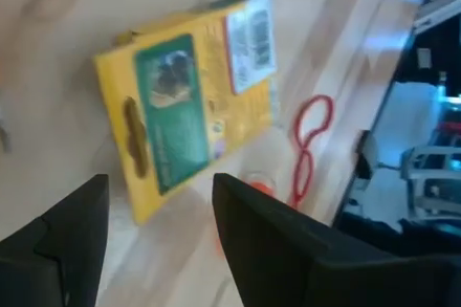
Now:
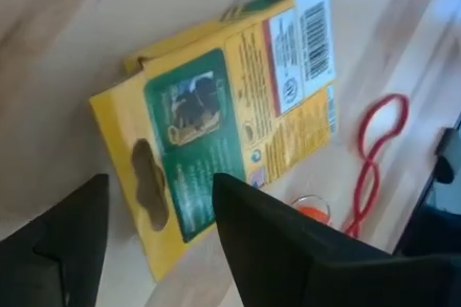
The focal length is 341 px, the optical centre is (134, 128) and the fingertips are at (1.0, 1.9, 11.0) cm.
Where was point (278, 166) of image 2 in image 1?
[234, 139]
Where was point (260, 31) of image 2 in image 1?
[220, 25]
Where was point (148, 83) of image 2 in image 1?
[136, 53]
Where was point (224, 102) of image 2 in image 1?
[193, 77]
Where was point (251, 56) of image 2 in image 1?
[214, 43]
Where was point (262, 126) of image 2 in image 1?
[221, 102]
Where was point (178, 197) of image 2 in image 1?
[157, 153]
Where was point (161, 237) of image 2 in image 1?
[143, 185]
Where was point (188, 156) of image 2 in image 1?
[164, 118]
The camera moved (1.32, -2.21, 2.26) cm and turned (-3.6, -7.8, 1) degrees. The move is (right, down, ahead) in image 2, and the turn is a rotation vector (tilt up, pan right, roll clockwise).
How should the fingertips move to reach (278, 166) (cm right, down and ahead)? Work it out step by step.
Match in image 1: (234, 139)
Lens distortion: small
With the camera's turn undone = (234, 139) rotated by (3.6, 7.8, -1) degrees = (287, 115)
Parallax in y = 115 − 166 = -51 px
Pixels from centre = 115 − 128 = -13 px
Depth = (focal length × move down − pixels from centre × move ahead) / parallax = (341 × (-2.21) − (-13) × 2.26) / (-51) = (-753.61 − (-29.38)) / (-51) = -724.23 / (-51) = 14.2 cm
Right of the camera = (x − centre x) × depth / focal length = (278 − 134) × 14.2 / 341 = 6.0 cm
Down from the camera = (y − centre y) × depth / focal length = (166 − 128) × 14.2 / 341 = 1.6 cm
Offset = (right, down, depth) − fingertips = (6.0, 1.6, 14.2) − (1.0, 1.9, 11.0) = (5.0, -0.3, 3.2) cm
Would closing now pinch that exact spot? no
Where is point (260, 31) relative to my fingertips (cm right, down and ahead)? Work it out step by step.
Match in image 1: (220, 25)
Lens distortion: small
With the camera's turn undone = (220, 25) rotated by (3.6, 7.8, -1) degrees = (272, -6)
Parallax in y = -6 − 31 = -37 px
Pixels from centre = -6 − 128 = -134 px
Depth = (focal length × move down − pixels from centre × move ahead) / parallax = (341 × (-2.21) − (-134) × 2.26) / (-37) = (-753.61 − (-302.84)) / (-37) = -450.77 / (-37) = 12.2 cm
Right of the camera = (x − centre x) × depth / focal length = (260 − 134) × 12.2 / 341 = 4.5 cm
Down from the camera = (y − centre y) × depth / focal length = (31 − 128) × 12.2 / 341 = -3.5 cm
Offset = (right, down, depth) − fingertips = (4.5, -3.5, 12.2) − (1.0, 1.9, 11.0) = (3.5, -5.4, 1.2) cm
Would closing now pinch that exact spot? no
